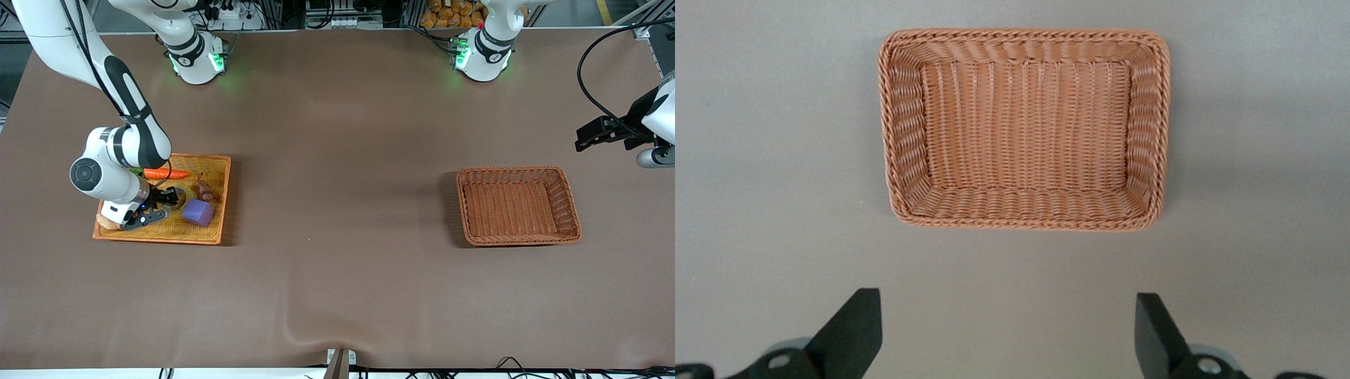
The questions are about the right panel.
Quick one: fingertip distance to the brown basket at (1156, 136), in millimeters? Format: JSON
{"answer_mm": 398}
